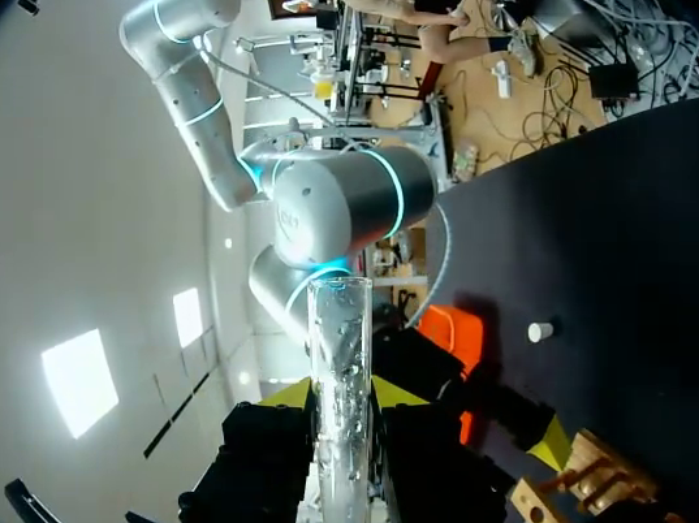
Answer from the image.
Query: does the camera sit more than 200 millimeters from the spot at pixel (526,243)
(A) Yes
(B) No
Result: (A)
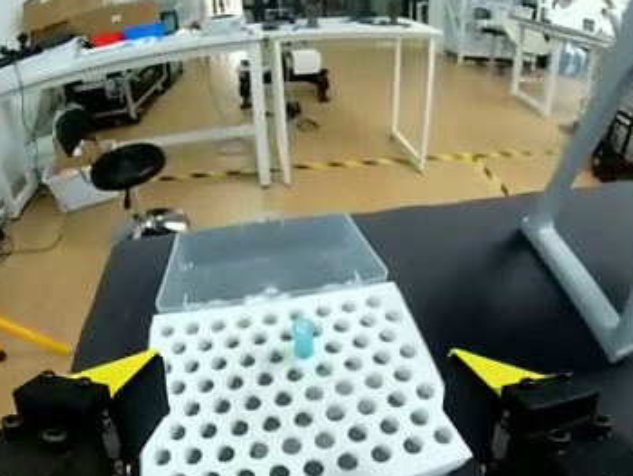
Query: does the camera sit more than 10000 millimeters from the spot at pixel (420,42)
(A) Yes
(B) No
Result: (B)
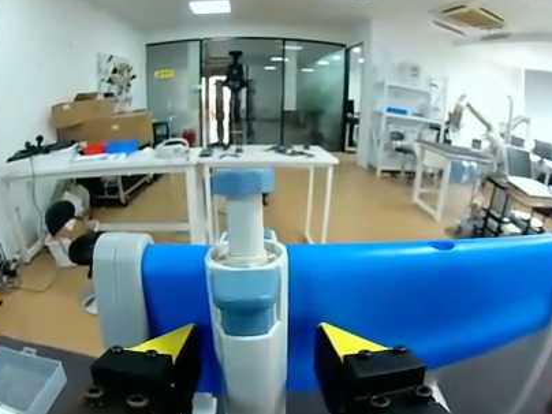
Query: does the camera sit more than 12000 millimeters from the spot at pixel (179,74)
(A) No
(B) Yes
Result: (A)
